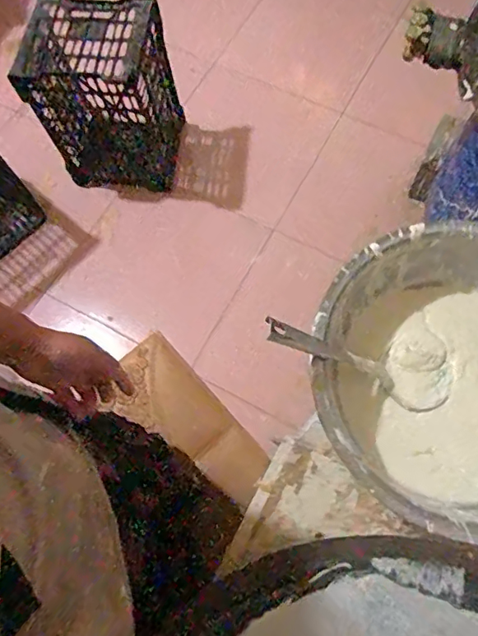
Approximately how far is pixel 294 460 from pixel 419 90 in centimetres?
117.5

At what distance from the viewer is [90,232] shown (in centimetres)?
143.9

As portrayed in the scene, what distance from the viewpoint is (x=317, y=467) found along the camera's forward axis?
0.715 m

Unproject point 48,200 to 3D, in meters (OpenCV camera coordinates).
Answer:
(-0.534, -0.331, 1.421)

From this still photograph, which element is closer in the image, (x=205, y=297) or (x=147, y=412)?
(x=147, y=412)

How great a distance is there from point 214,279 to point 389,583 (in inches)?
42.92

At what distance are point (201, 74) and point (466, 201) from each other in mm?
1177

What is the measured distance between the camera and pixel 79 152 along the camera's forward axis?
1.363 metres

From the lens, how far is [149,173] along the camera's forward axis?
1.436m

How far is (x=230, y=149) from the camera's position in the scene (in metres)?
1.520

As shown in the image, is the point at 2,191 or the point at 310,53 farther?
the point at 310,53

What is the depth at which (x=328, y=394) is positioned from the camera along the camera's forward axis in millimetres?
624

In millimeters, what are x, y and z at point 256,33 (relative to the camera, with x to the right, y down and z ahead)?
(57, -946, 1645)

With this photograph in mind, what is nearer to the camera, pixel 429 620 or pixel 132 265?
pixel 429 620

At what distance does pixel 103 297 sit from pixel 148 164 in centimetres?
39.6

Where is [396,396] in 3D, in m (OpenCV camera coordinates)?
(0.227, 0.113, 0.719)

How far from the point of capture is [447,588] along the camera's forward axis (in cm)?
41.8

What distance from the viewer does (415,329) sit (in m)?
0.738

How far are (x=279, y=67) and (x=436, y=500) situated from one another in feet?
4.776

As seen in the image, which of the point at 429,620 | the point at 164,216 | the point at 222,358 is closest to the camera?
the point at 429,620

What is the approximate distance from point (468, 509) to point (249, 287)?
0.896 meters

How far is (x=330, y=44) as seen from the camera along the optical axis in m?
1.572

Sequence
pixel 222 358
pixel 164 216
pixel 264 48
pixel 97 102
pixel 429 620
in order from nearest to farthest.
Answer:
pixel 429 620
pixel 97 102
pixel 222 358
pixel 164 216
pixel 264 48
